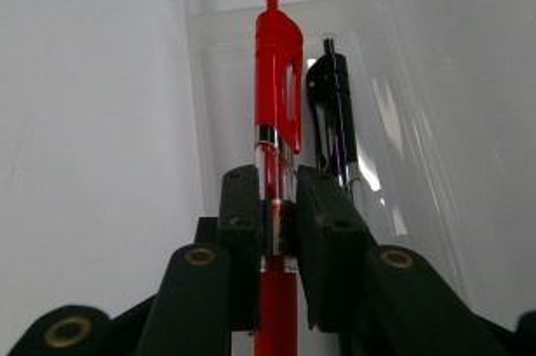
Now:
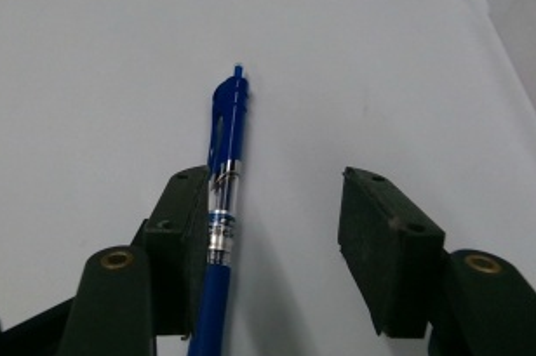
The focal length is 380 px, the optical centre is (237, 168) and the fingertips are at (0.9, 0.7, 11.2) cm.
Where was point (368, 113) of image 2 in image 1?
[14, 175]
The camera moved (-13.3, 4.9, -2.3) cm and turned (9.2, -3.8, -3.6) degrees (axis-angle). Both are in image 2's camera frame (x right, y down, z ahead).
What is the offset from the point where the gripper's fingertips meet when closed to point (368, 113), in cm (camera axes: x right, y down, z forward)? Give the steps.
Match in image 1: (14, 175)
Lens distortion: small
Corrected for the turn = (14, 175) rotated by (-9.2, 3.8, 3.6) degrees = (42, 222)
Parallax in x = 42 - 368 = -326 px
Pixels from centre = 42 - 237 = -195 px
Depth = (focal length * move right - pixels from centre * move ahead) / parallax = (380 * (-13.3) - (-195) * (-2.3)) / (-326) = (-5054 - 448.5) / (-326) = -5502.5 / (-326) = 16.9 cm
Right of the camera = (x - centre x) * depth / focal length = (368 - 237) * 16.9 / 380 = 5.8 cm
Down from the camera = (y - centre y) * depth / focal length = (113 - 168) * 16.9 / 380 = -2.4 cm
Offset = (right, down, depth) - fingertips = (5.8, -2.4, 16.9) - (0.9, 0.7, 11.2) = (4.9, -3.1, 5.7) cm
Would closing now pinch that exact spot? no
